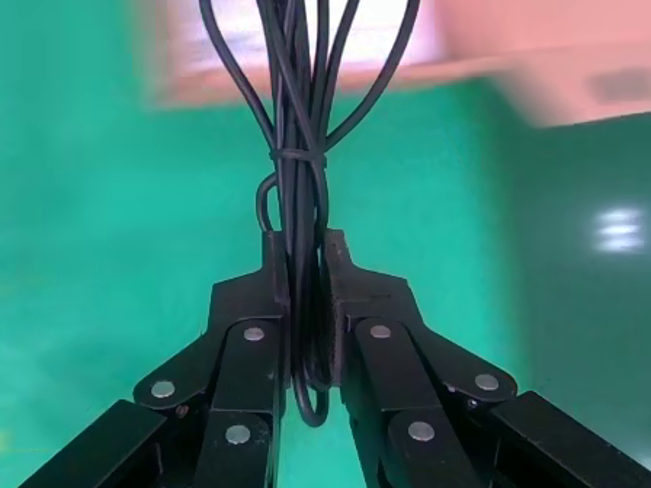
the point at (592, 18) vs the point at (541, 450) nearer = The point at (541, 450).
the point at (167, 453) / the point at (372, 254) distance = 28.4 cm.
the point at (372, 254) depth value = 37.1 cm.
